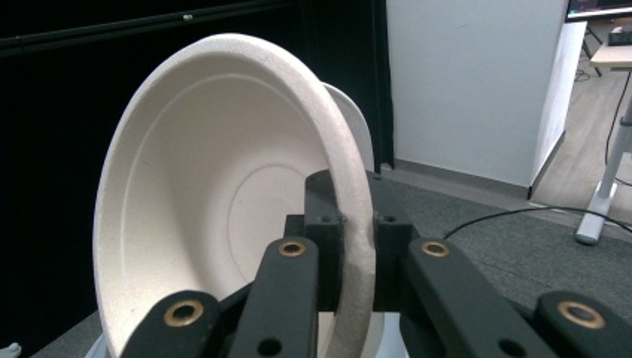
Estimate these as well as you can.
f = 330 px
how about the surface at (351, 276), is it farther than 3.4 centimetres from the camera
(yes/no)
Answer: yes
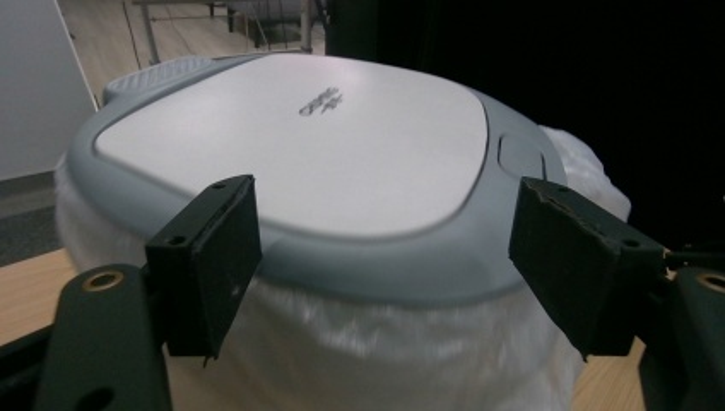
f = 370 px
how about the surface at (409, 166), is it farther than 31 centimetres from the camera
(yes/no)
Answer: no
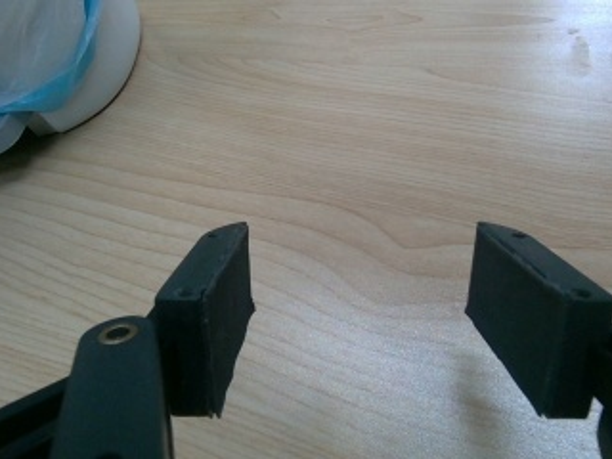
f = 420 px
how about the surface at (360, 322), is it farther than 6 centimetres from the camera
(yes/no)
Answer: yes
